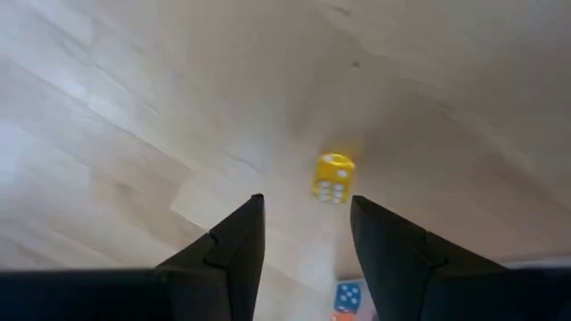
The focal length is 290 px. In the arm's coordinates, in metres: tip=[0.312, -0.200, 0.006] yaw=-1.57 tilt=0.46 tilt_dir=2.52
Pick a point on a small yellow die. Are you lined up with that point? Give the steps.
Small yellow die: pixel (333, 178)
Where the gripper would land: (318, 187)
Error right in the picture ≈ 0.005 m
Error up in the picture ≈ 0.006 m
Picture right, in the arm's axes = (cos(yaw), sin(yaw)) = (cos(-1.57), sin(-1.57)) = (0.001, -1.000)
Picture up, in the arm's axes = (-sin(yaw), cos(yaw)) = (1.000, 0.001)
Move = error right × picture right + error up × picture up = 0.005 × (0.001, -1.000) + 0.006 × (1.000, 0.001) = (0.006, -0.005) m
Goal = tip + move = (0.312, -0.200) + (0.006, -0.005) = (0.318, -0.205) m
Distance to move = √(0.006² + (-0.005)²) = 0.008 m
Lined up (within 0.02 m)? 0.008 < 0.02, so yes
